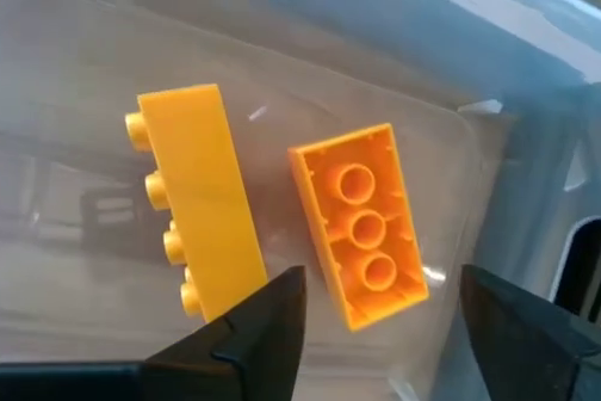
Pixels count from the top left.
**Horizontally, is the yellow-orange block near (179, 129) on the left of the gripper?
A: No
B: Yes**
B

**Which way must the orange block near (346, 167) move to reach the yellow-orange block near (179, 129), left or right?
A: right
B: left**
B

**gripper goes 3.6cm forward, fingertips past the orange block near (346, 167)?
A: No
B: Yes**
B

